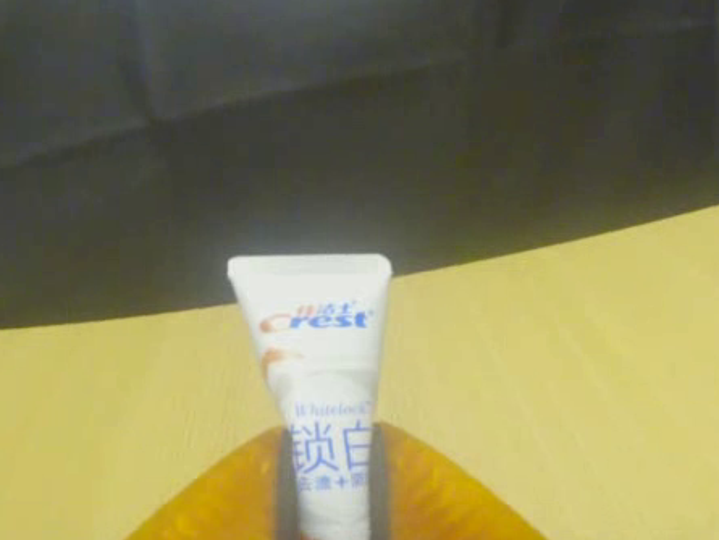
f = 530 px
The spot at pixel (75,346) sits 388 mm from the camera.
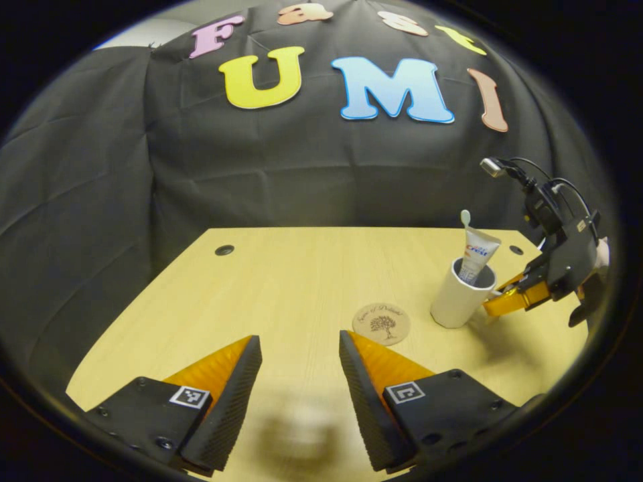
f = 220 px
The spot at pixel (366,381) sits 81 mm from the camera.
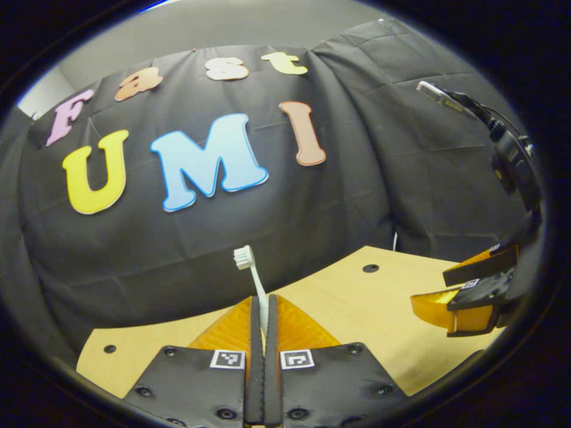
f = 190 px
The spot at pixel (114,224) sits 454 mm from the camera.
